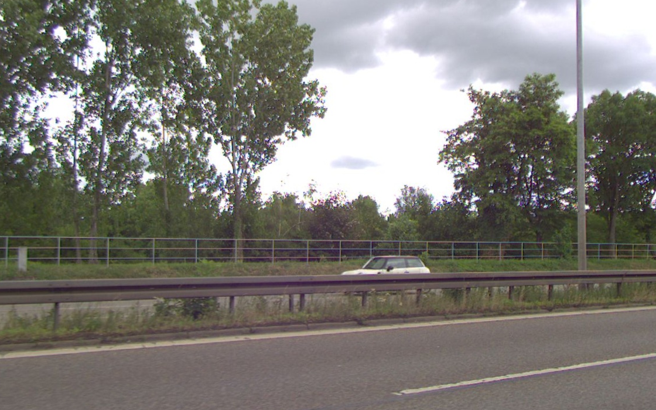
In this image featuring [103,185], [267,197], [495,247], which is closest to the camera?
[103,185]

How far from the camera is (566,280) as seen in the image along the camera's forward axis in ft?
43.9

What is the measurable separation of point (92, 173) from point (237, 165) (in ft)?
28.2

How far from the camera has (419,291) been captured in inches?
447

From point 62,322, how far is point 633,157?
150ft

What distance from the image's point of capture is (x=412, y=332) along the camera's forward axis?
8.75m

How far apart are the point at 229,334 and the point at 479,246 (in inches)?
1473

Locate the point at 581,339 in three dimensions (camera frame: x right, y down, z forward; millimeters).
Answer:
(3660, 1876, 8371)

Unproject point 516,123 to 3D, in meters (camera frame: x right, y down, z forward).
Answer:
(13.31, -5.47, 41.60)

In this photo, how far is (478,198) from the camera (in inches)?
1687

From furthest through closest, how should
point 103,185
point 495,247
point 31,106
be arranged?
point 495,247 > point 31,106 > point 103,185

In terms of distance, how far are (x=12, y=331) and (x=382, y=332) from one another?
5.14 metres

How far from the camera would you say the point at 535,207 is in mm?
44184

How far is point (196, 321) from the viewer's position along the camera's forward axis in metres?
8.58

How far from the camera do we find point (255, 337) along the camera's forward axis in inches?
317

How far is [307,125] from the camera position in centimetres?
3277

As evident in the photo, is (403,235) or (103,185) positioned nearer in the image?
(103,185)

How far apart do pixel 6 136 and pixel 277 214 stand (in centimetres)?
1627

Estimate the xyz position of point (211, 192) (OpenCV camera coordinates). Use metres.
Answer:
(-7.50, -0.74, 36.92)

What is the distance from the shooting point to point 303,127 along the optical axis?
33299mm

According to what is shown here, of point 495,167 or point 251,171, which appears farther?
point 495,167

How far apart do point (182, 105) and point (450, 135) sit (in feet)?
69.9

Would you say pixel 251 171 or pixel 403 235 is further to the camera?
pixel 403 235
